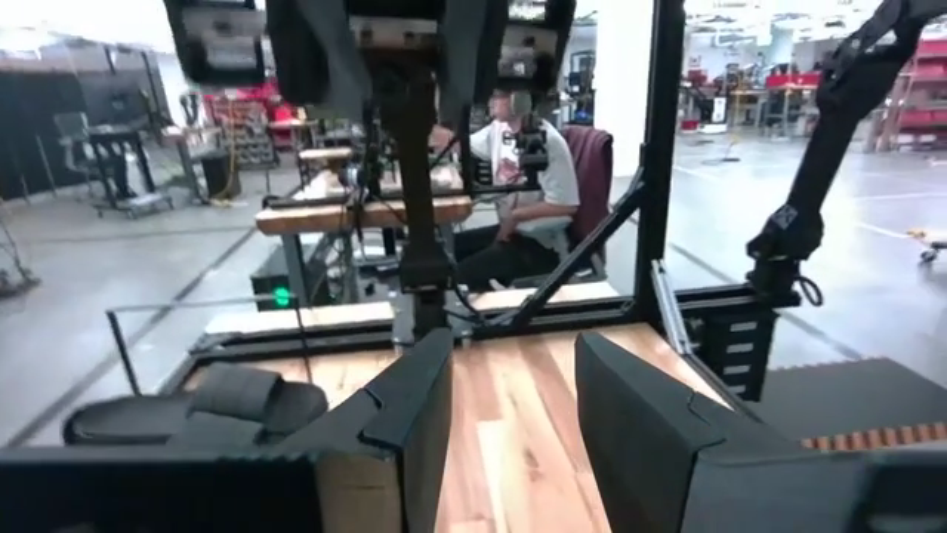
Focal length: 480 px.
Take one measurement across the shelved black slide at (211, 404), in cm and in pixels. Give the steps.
Real size ≈ 27.1 cm
Opposite edges: (84, 406), (325, 403)
Size in pixels = √((325 − 84)² + (406 − 403)²) = 241 px
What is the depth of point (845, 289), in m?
3.08
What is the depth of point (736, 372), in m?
0.88
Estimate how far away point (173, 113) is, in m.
5.09
